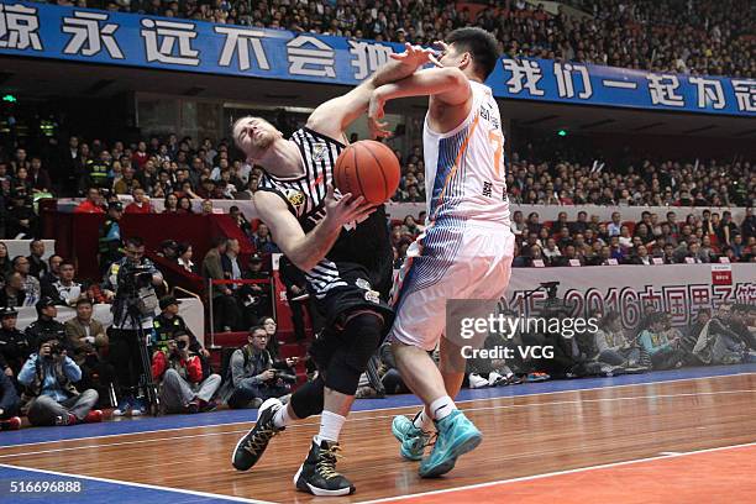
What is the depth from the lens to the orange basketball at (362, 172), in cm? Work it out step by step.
Opposite edges: (333, 172), (400, 172)
Actual size parallel to the image plane ≈ 28.6 cm
Size in pixels = 400 - 333 = 67 px
Focal length ≈ 980 px
Depth = focal length · actual size / size in pixels = 980 · 28.6 / 67 = 418.3 cm
